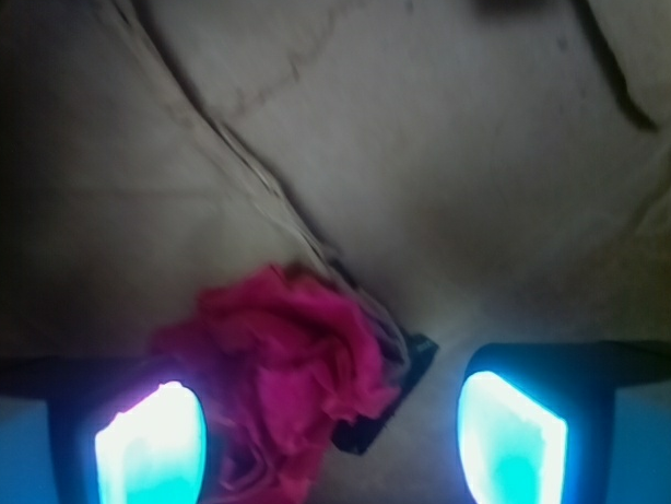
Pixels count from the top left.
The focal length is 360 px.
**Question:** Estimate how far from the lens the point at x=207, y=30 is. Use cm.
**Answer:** Around 9.1cm.

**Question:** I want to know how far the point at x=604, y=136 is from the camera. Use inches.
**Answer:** Around 3.9in.

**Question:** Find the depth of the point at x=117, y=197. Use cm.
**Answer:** Around 10.3cm.

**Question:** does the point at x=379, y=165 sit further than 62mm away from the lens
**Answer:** Yep.

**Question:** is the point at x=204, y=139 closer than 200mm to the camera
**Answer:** Yep.

